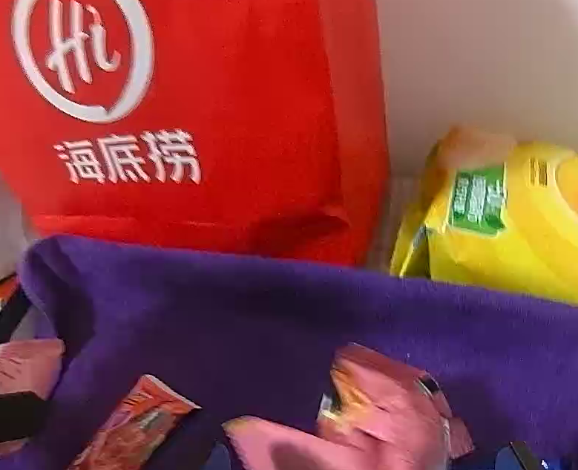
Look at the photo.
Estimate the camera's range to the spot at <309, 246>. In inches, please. 8.5
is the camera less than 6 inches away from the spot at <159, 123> No.
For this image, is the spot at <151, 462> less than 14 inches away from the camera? Yes.
